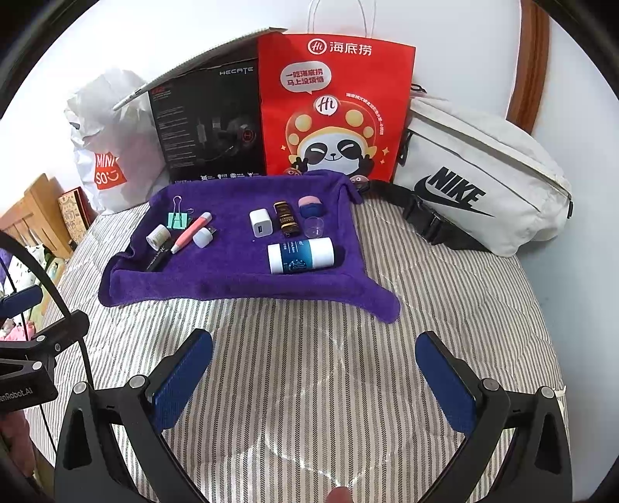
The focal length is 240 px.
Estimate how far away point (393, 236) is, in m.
0.344
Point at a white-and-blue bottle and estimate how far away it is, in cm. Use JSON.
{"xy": [301, 255], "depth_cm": 26.9}
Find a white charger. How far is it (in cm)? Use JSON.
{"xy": [260, 222], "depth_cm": 31.1}
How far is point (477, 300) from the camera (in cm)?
27.1
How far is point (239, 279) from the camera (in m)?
0.245
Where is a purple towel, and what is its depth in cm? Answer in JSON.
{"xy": [240, 278], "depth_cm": 24.5}
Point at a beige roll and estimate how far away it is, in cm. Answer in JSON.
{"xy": [158, 236], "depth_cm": 29.9}
